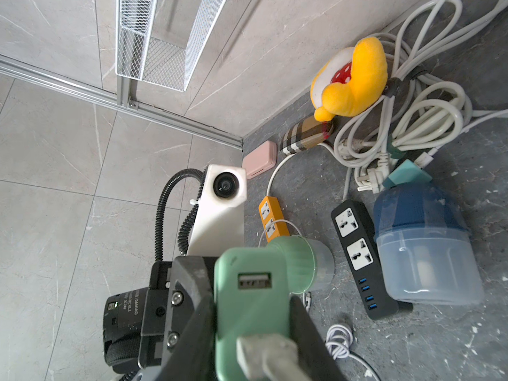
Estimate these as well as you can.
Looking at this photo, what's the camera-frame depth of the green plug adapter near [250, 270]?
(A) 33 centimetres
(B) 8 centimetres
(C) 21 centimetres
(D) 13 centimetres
B
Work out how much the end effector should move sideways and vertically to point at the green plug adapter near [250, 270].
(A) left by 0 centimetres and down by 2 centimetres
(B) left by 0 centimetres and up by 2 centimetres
B
